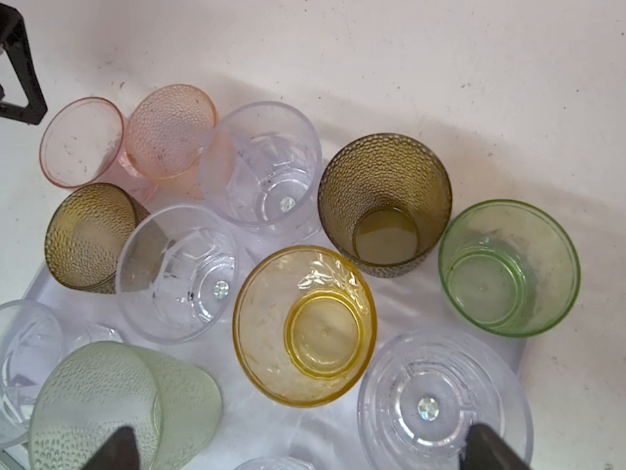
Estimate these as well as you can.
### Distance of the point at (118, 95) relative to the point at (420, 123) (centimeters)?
Best guess: 30.2 cm.

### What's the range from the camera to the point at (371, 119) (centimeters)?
37.9 cm from the camera.

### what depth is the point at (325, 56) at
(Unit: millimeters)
I'd say 404 mm.

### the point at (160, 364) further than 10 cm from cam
Yes.

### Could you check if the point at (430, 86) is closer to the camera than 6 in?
No.

